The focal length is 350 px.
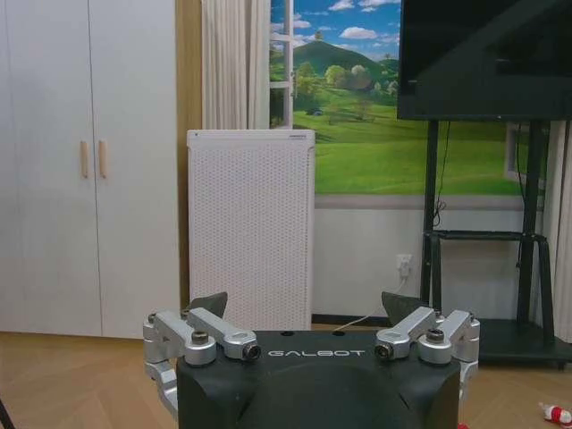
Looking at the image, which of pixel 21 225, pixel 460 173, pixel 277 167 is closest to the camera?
pixel 277 167

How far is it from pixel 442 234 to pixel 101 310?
5.680 ft

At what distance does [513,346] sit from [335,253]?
971 mm

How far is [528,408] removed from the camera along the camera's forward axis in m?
1.328

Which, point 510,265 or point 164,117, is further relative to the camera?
point 510,265

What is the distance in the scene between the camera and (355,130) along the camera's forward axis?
1969mm

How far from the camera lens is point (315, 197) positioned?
6.657ft

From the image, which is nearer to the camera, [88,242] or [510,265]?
[88,242]

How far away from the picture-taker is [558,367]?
161.8 cm

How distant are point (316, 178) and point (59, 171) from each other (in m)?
1.292

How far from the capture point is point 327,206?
2.028 m

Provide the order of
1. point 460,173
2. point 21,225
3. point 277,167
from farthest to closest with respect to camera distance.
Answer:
point 460,173, point 21,225, point 277,167

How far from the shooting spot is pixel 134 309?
1.674 metres

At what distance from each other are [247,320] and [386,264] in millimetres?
892

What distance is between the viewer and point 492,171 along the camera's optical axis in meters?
1.915

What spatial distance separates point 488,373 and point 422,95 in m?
1.311

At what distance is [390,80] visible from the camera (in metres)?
1.922

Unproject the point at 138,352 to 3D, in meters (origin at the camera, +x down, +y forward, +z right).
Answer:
(0.603, 1.592, -0.676)

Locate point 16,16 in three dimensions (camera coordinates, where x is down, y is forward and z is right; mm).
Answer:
(-915, 1572, -1216)

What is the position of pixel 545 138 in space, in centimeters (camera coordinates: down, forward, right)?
(-43.2, 185.4, 137.0)

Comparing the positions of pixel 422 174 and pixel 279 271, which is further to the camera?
pixel 422 174

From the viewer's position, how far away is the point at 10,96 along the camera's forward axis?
161.3 centimetres

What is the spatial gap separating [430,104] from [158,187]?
1.331 m
